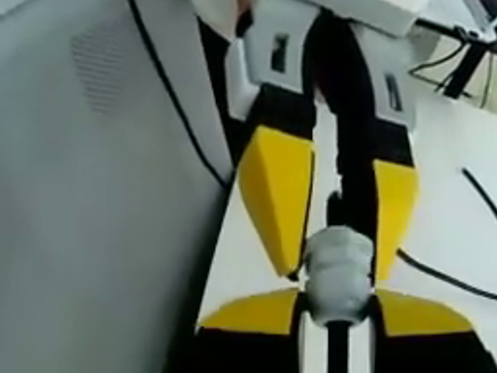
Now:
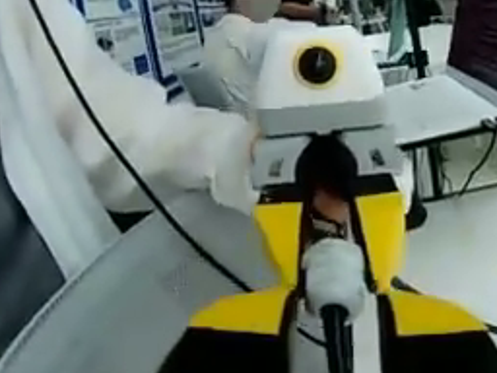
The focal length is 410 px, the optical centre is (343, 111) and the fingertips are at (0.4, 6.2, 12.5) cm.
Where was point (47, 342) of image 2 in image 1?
out of view
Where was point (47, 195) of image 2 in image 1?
out of view
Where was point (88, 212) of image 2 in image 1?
out of view
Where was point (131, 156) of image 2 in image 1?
out of view
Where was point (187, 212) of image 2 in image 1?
out of view
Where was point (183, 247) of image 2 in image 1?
[121, 12]
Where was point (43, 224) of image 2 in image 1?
out of view
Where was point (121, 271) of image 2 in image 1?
[37, 30]
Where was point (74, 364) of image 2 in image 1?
out of view
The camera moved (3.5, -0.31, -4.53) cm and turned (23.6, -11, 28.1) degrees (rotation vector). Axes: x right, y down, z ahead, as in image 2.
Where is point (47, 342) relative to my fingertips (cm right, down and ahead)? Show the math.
Match in image 1: out of view, so can't triangulate
Estimated depth: about 15.5 cm
Right of the camera: about -16.4 cm
Down from the camera: about 12.8 cm
From the fingertips = (right, down, depth) - fingertips = (-16.4, 12.8, 15.5) - (0.4, 6.2, 12.5) = (-16.8, 6.6, 3.0) cm
Between the fingers? no
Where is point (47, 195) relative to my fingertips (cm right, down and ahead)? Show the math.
Match in image 1: out of view, so can't triangulate
Estimated depth: about 22.8 cm
Right of the camera: about -20.7 cm
Down from the camera: about 5.9 cm
From the fingertips = (right, down, depth) - fingertips = (-20.7, 5.9, 22.8) - (0.4, 6.2, 12.5) = (-21.1, -0.3, 10.3) cm
Between the fingers? no
